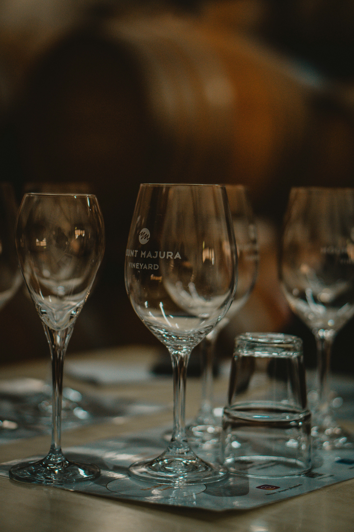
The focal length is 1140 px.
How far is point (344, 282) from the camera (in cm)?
90.6
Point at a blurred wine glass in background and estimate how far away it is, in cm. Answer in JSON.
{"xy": [244, 289], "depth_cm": 93.3}
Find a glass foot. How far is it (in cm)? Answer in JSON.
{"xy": [178, 467], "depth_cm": 76.7}
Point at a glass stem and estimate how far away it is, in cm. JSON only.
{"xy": [57, 386], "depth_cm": 77.6}
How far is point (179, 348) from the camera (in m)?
0.770
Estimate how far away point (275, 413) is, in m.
0.799
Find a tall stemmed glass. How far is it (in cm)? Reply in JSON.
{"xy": [180, 295], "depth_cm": 74.3}
